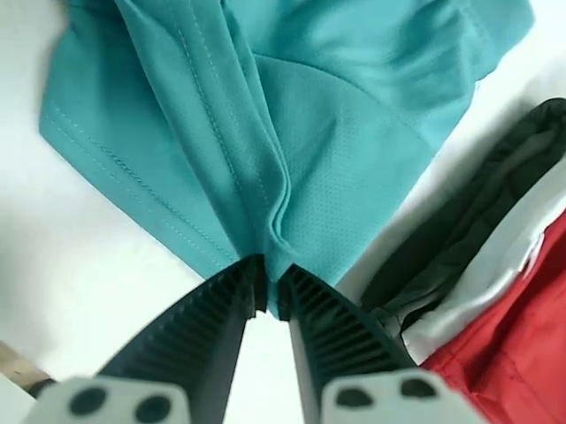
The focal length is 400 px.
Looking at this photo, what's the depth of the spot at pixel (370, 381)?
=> It's about 3 in away.
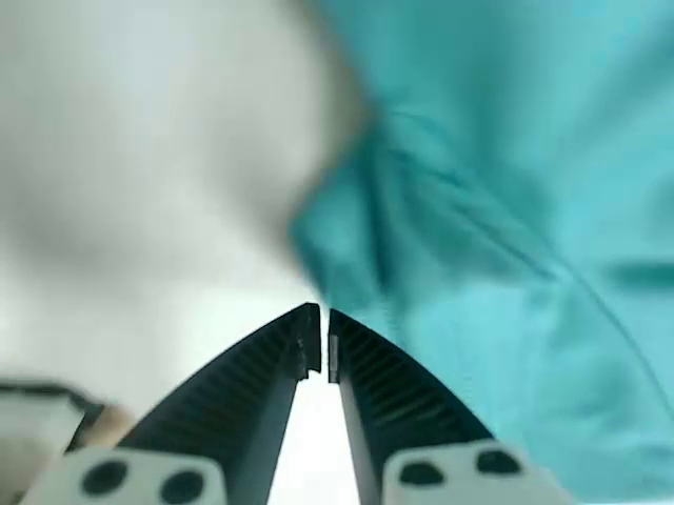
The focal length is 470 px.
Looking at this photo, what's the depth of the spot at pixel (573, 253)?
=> It's about 5 in away.
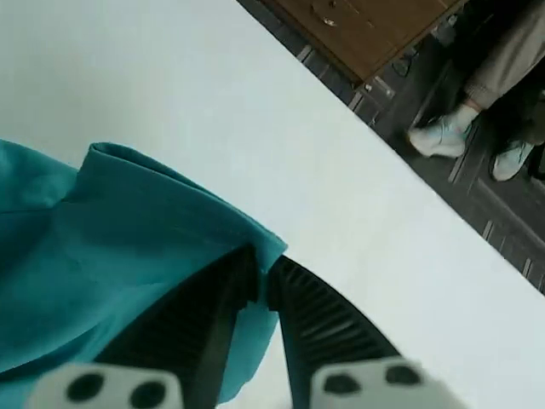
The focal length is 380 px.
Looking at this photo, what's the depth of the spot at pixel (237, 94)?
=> It's about 15 in away.
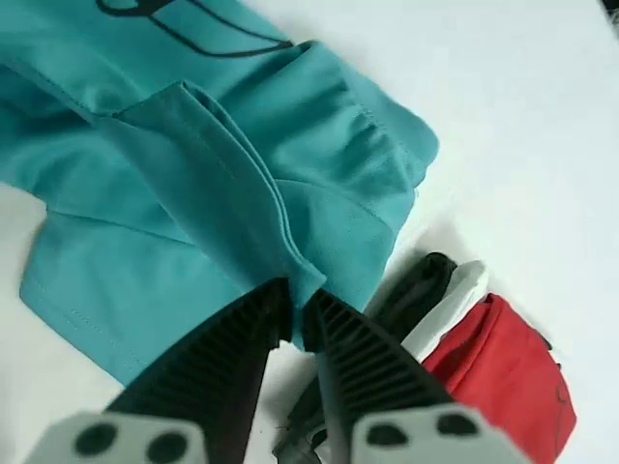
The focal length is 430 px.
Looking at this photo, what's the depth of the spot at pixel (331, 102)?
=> It's about 10 in away.
